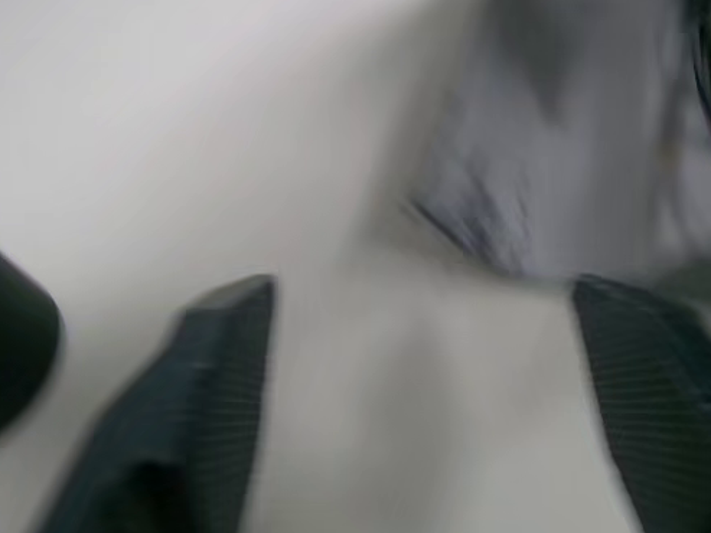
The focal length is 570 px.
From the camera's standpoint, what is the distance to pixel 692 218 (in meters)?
0.158

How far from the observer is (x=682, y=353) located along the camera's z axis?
69 mm

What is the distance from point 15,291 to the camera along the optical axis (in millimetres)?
168

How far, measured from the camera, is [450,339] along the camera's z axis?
15.4cm

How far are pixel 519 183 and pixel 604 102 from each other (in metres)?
0.049

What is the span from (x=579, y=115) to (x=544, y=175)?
0.098 ft

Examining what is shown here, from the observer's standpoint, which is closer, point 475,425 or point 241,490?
point 241,490

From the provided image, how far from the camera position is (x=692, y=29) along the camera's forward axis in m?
0.185

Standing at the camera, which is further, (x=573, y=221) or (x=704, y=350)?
(x=573, y=221)

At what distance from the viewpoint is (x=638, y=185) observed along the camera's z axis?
0.575ft

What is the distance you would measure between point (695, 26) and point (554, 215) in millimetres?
86

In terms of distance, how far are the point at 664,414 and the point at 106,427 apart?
0.214ft

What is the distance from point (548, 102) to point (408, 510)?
0.464 ft

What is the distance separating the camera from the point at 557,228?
17.1cm

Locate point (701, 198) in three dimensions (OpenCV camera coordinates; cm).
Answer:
(10.1, -2.0, 16.1)

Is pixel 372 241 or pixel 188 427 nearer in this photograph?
pixel 188 427

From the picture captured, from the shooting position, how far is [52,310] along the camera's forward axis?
7.35 inches

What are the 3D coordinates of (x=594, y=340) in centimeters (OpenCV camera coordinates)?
(4.0, 1.2, 9.4)

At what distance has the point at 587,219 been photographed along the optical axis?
172 mm

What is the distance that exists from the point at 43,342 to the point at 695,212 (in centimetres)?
19.7

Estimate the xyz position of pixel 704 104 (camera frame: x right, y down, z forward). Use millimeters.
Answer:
(111, -52, 174)
